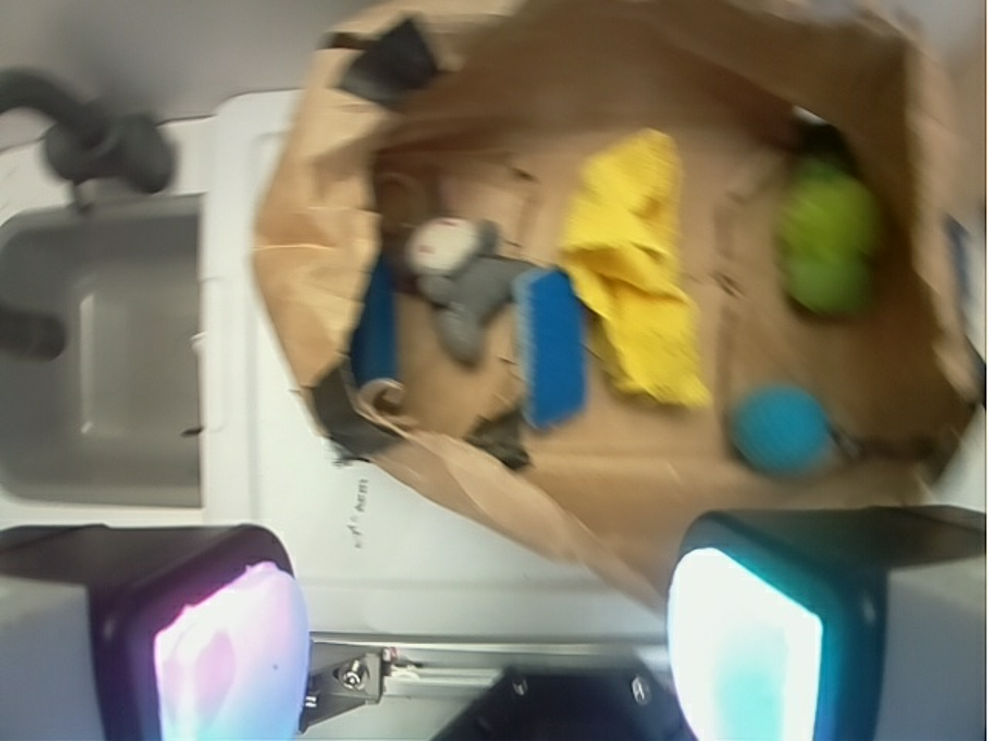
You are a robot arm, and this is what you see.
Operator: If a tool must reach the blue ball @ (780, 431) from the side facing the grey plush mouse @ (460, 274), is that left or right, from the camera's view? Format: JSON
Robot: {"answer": "left"}
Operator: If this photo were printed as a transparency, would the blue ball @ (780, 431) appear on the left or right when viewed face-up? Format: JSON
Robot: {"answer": "right"}
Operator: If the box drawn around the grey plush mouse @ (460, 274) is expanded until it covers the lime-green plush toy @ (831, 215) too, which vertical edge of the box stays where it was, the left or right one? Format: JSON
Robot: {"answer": "left"}
